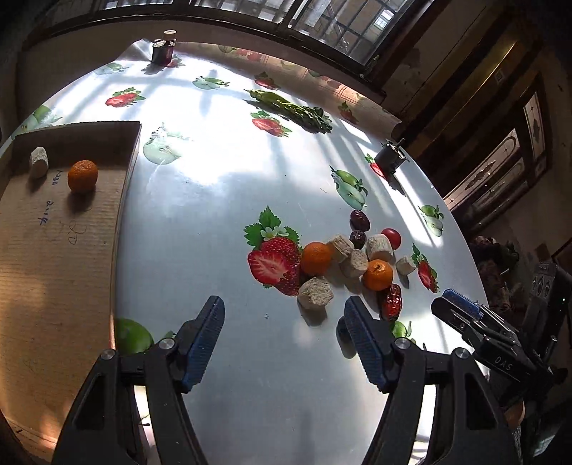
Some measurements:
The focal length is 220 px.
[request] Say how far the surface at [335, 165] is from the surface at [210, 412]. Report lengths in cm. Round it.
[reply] 37 centimetres.
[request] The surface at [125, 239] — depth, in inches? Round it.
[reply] 6 inches.
